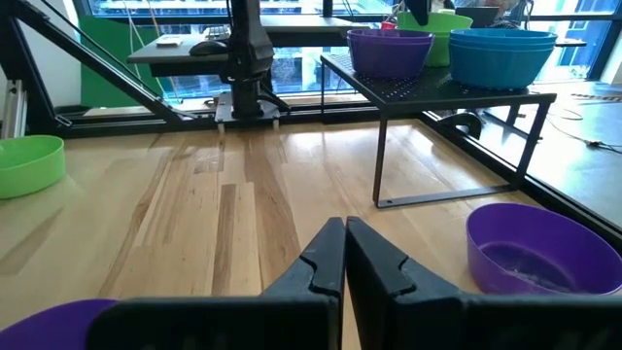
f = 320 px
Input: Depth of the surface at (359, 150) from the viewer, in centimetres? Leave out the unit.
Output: 54.6
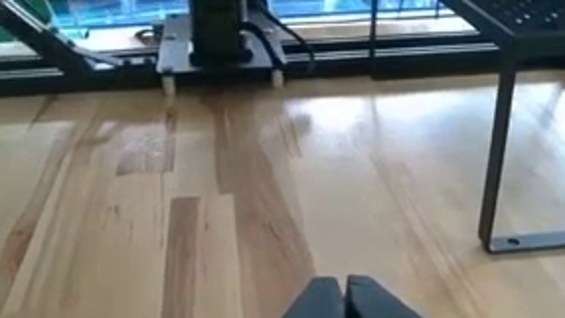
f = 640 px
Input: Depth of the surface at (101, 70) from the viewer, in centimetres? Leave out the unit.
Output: 64.4
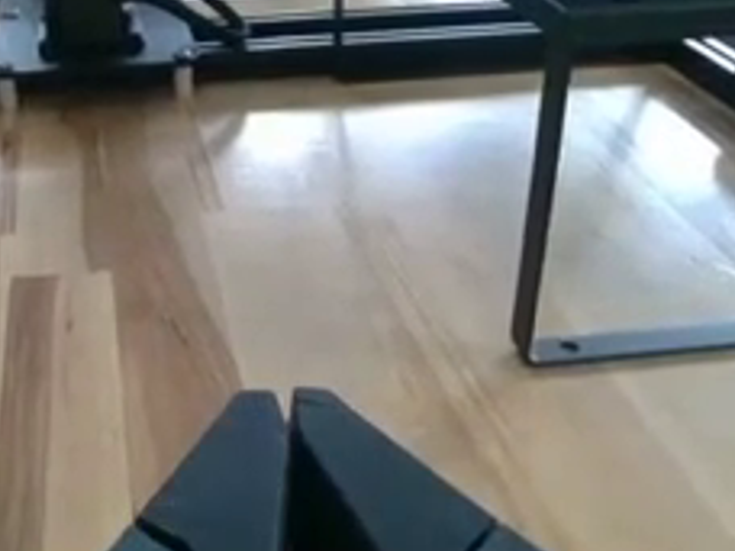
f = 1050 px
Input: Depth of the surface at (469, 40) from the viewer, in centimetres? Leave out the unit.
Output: 67.6
